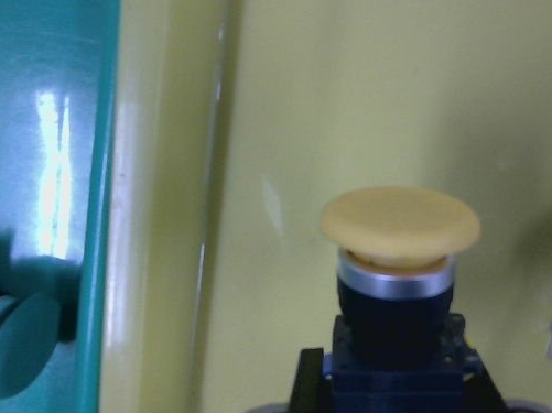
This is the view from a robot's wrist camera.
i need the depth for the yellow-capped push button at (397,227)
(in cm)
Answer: The yellow-capped push button at (397,227) sits about 13.4 cm away.
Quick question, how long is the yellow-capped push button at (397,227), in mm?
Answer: Maybe 44 mm.
